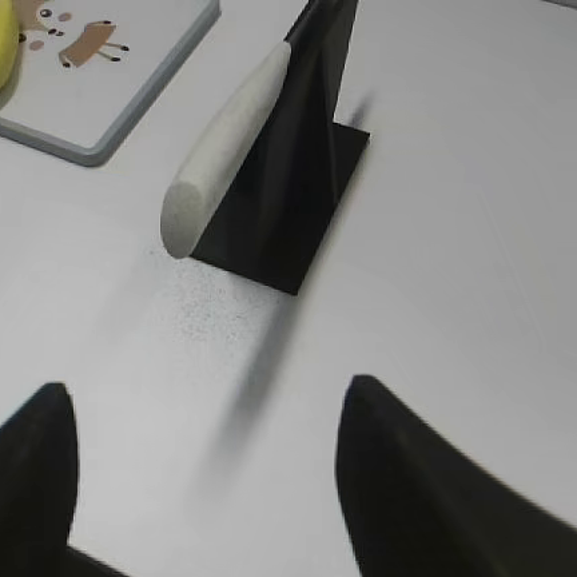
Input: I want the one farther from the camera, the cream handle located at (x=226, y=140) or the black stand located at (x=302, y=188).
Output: the black stand
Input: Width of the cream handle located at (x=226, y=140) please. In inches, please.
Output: 0.9in
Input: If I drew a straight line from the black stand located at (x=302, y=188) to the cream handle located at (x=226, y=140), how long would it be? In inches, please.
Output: 6.3in
